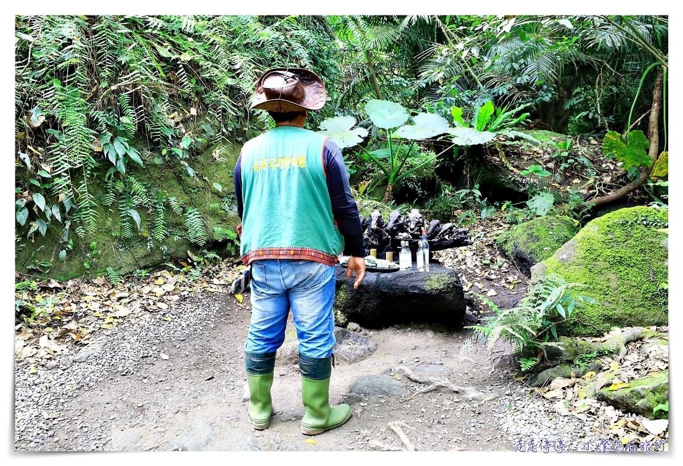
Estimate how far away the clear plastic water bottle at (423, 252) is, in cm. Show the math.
Edge pixels: (423, 228), (424, 271)
Real size ≈ 39.0 cm
Size in the image = √((424 − 423)² + (271 − 228)²) = 43 px
Focal length ≈ 480 px
Depth = focal length × real size ÷ size in the image = 480 × 39.0 ÷ 43 = 435.3 cm
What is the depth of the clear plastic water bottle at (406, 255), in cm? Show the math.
Edge pixels: (404, 240), (405, 270)
Real size ≈ 27.6 cm
Size in the image = √((405 − 404)² + (270 − 240)²) = 30 px
Depth = focal length × real size ÷ size in the image = 480 × 27.6 ÷ 30 = 441.6 cm
